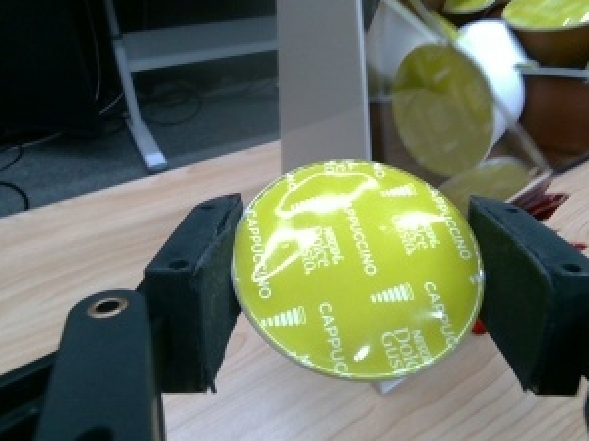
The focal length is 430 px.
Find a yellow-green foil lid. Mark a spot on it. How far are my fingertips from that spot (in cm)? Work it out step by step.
Where the fingertips would meet: at (351, 227), depth ≈ 11.2 cm
Yellow-green foil lid: at (357, 263), depth ≈ 8.2 cm
Forward = object depth − fingertip depth = 8.2 − 11.2 = -3.0 cm
Right of the fingertips ≈ -0.2 cm
Down from the fingertips ≈ 0.5 cm
Total distance = √(forward² + right² + down²) = √((-3.0)² + (-0.2)² + 0.5²) = 3.0 cm
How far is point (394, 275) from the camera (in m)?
0.081
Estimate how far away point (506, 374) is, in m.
0.301
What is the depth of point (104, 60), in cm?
170.6
